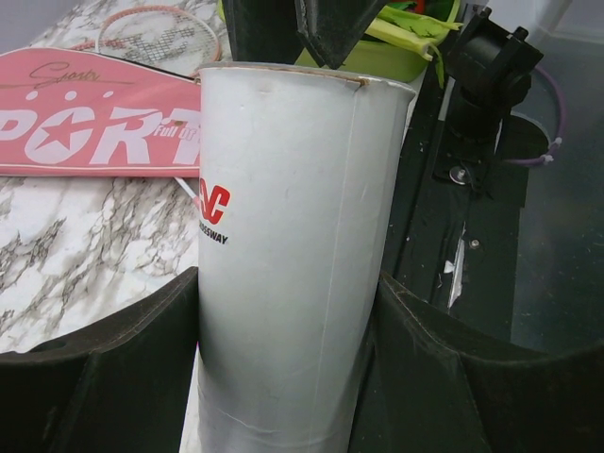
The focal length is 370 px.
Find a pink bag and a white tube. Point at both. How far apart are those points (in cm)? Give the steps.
Pink bag: at (82, 113), depth: about 51.2 cm
White tube: at (300, 142), depth: about 9.0 cm
Difference across the image: about 34.1 cm
Depth difference = 51.2 - 9.0 = 42.2 cm
Straight-line distance = sqrt(difference across the image^2 + depth difference^2) = sqrt(34.1^2 + 42.2^2) = 54.3 cm
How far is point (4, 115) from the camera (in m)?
0.537
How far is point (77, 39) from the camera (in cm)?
68.2
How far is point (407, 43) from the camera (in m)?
0.460
